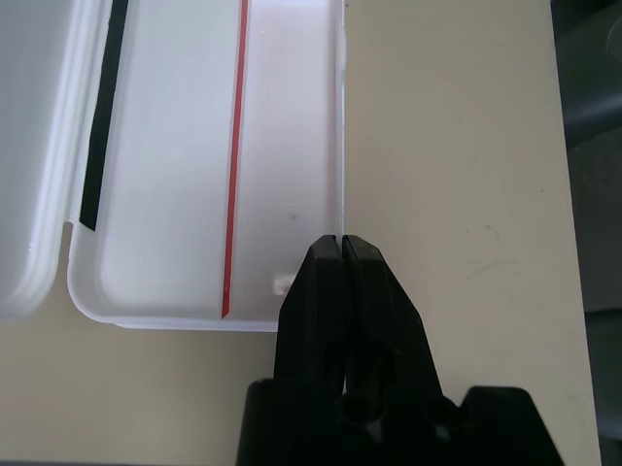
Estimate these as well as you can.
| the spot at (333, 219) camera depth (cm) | 14 |
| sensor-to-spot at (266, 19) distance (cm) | 15 |
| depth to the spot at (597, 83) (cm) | 29 |
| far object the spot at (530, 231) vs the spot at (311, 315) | spot at (530, 231) |
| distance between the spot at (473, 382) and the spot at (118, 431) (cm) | 13 |
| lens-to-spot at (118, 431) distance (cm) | 14 |
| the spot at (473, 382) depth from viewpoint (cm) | 13 |
